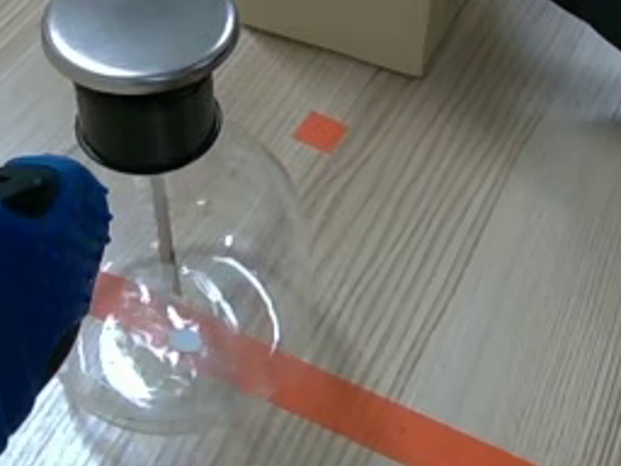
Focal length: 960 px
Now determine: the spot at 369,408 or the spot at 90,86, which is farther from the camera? spot at 369,408
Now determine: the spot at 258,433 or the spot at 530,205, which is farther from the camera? spot at 530,205
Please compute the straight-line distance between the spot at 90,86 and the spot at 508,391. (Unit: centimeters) 19
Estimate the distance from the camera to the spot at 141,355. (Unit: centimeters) 35
